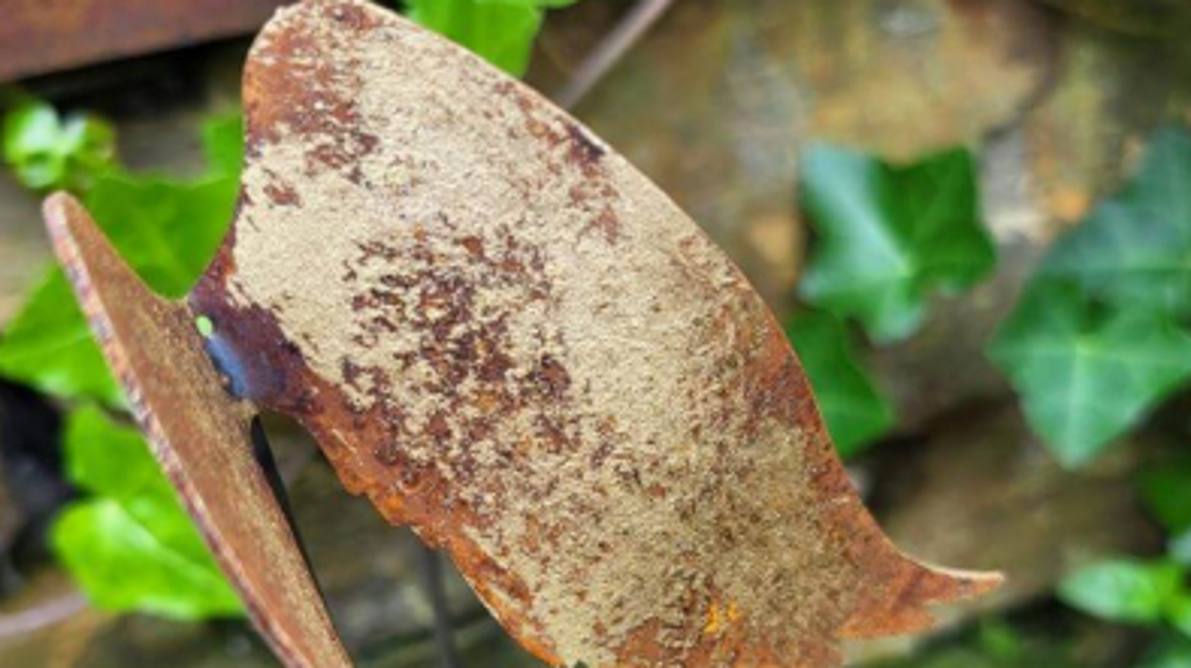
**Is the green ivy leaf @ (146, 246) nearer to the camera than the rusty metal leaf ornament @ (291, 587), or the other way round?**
The rusty metal leaf ornament is nearer.

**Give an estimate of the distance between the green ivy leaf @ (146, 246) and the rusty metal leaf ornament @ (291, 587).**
I'd say 13.2 cm.

